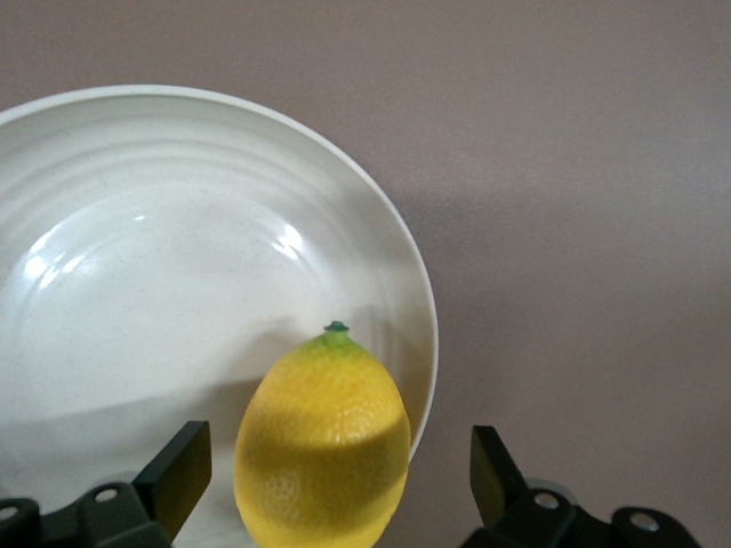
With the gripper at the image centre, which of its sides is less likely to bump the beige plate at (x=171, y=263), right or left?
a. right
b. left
a
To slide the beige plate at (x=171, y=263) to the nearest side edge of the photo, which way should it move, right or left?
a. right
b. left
b
